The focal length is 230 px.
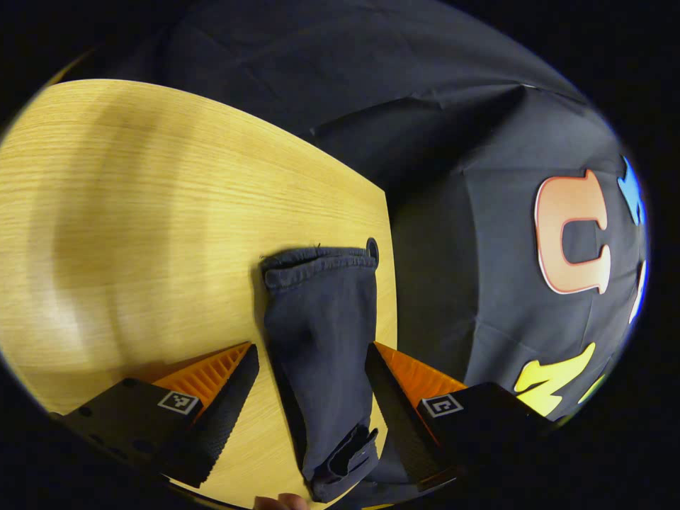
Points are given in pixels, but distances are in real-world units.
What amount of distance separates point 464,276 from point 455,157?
287 mm

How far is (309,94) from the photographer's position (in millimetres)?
447

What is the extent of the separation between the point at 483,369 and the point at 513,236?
0.341 metres

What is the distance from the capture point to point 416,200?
0.456 m

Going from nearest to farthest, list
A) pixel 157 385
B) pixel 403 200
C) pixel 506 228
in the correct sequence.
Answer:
pixel 157 385, pixel 506 228, pixel 403 200

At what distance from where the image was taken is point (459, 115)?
1.252ft

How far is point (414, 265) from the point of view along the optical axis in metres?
0.478

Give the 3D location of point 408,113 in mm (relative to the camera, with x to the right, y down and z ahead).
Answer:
(178, -395, 442)

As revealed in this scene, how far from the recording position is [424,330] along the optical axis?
46.5cm

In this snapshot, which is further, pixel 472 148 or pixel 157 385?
pixel 472 148

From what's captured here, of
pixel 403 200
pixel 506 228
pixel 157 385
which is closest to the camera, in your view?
pixel 157 385

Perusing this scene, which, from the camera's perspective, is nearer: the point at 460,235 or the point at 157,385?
the point at 157,385

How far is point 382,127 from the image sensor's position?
488 mm

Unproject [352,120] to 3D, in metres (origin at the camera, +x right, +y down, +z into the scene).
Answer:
(0.042, -0.411, 0.513)

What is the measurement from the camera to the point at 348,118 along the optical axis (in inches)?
20.30

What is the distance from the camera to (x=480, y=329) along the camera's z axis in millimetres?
400

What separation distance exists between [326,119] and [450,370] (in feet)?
2.607

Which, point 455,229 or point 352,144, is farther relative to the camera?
point 352,144

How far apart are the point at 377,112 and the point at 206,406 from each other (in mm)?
662

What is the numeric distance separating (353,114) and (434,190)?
327mm

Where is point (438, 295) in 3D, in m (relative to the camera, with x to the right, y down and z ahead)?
(0.214, 0.098, 0.449)

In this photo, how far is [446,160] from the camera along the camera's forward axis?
41.9 centimetres

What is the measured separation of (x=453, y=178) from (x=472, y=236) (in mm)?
141
